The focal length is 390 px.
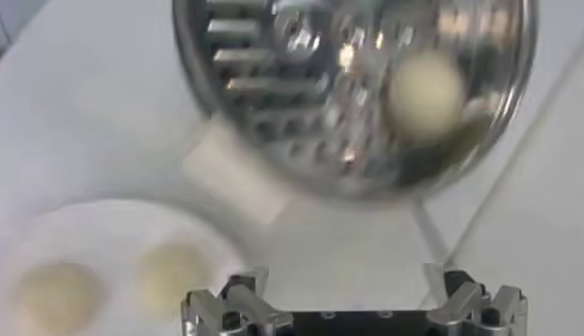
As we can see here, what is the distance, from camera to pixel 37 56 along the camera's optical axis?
0.430 m

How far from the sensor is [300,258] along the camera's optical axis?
1.701 ft

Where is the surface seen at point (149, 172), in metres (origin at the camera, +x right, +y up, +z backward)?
(-0.160, -0.006, -0.463)

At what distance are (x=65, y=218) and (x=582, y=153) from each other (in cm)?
75.9

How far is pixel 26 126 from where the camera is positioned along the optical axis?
43.1 cm

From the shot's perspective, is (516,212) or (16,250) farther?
(516,212)

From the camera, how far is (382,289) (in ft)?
1.820

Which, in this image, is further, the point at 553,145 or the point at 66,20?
the point at 553,145

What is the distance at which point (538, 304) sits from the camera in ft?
2.083

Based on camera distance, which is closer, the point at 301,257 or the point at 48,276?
the point at 48,276

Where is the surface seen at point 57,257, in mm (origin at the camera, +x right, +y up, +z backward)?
(-250, -97, -442)

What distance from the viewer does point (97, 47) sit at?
44.3cm

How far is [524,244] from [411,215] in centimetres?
22.1

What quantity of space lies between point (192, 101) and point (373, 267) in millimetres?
326

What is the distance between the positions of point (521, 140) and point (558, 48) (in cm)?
16.5

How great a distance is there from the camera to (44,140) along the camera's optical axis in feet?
1.428

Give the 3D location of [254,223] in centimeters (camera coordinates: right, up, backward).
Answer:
(-4.5, -6.9, -49.7)

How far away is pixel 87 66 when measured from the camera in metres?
0.441

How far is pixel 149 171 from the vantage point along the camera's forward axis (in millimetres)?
463

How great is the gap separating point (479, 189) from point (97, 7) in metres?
0.557

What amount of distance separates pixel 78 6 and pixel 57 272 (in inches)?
11.10
